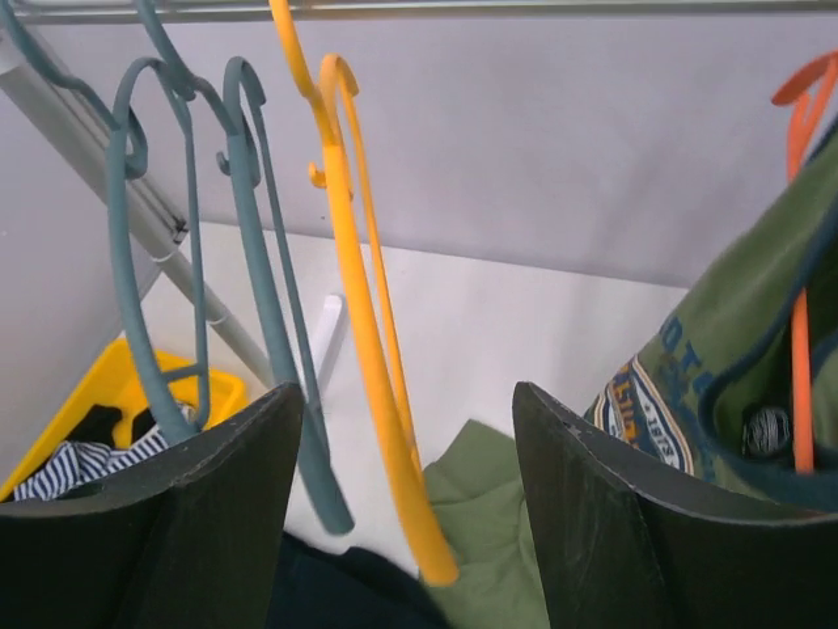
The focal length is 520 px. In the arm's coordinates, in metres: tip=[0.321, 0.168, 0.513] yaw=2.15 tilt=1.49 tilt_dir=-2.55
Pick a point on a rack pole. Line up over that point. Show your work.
Rack pole: at (59, 114)
Going straight down, the gripper lands at: (483, 600)
Gap right in the picture: about -0.220 m
Gap up in the picture: about 0.211 m
Picture right, in the arm's axes = (cos(yaw), sin(yaw)) = (cos(2.15), sin(2.15)) = (-0.547, 0.837)
Picture up, in the arm's axes = (-sin(yaw), cos(yaw)) = (-0.837, -0.547)
Move = gap right * picture right + gap up * picture up = -0.220 * (-0.547, 0.837) + 0.211 * (-0.837, -0.547) = (-0.056, -0.300) m
New position = tip + move = (0.321, 0.168) + (-0.056, -0.300) = (0.265, -0.132) m
Distance to move = sqrt((-0.056)^2 + (-0.300)^2) = 0.305 m
Lined up before the move (within 0.02 m)? 0.305 >= 0.02, so no
